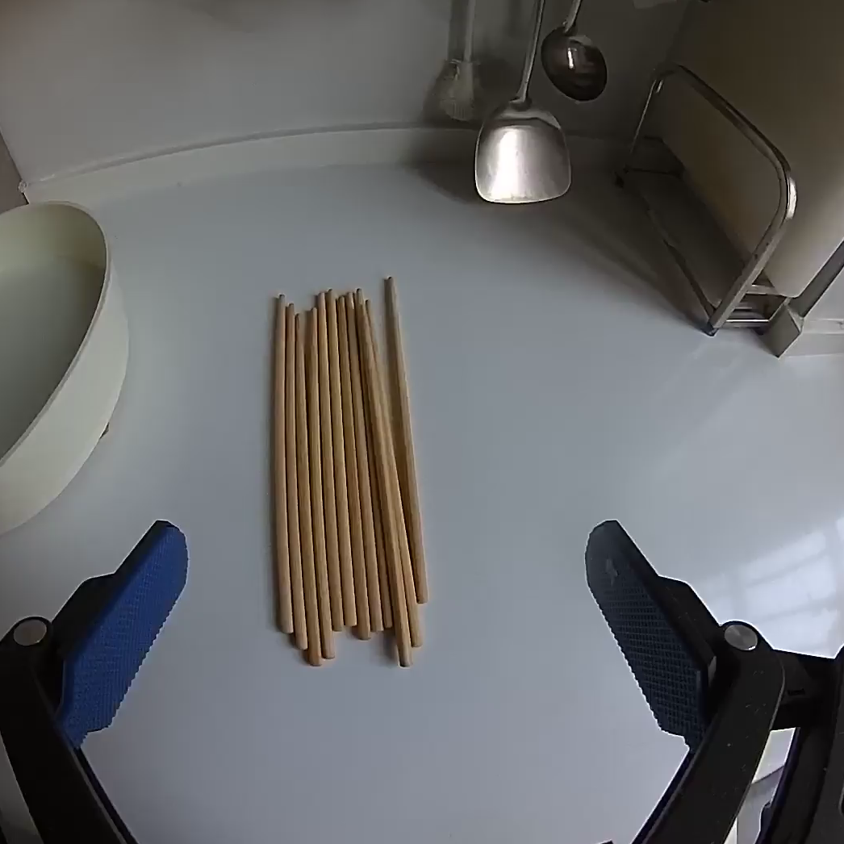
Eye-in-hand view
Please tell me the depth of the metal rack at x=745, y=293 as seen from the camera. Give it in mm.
roughly 319 millimeters

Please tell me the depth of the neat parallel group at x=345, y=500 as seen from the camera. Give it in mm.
roughly 287 millimeters

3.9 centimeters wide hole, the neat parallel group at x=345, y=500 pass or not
no

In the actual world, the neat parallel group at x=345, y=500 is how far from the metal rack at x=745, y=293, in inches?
roughly 13.7 inches

